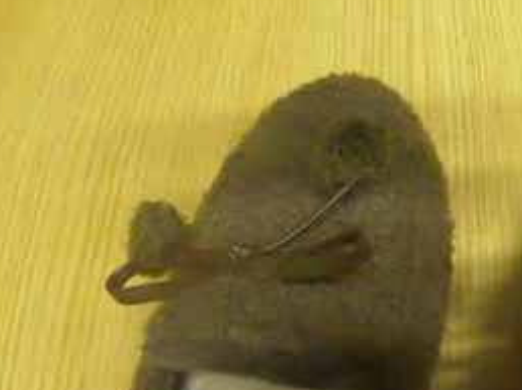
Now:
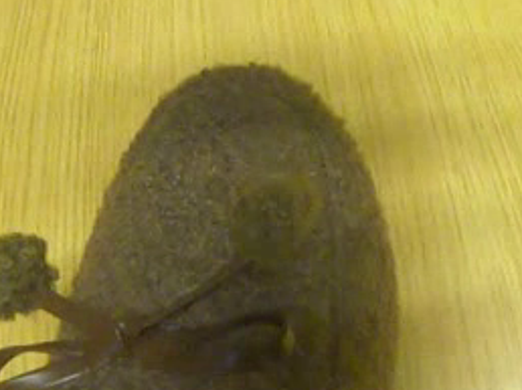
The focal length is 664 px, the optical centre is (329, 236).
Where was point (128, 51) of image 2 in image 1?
[505, 68]
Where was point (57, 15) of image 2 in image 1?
[420, 20]
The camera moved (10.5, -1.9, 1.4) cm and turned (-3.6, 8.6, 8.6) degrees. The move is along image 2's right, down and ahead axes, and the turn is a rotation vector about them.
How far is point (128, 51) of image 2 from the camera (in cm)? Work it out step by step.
Match in image 1: (505, 68)
Lens distortion: too large to triangulate
Depth: about 26.1 cm
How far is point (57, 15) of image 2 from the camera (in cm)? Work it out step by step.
Match in image 1: (420, 20)
Lens distortion: too large to triangulate
Depth: about 27.4 cm
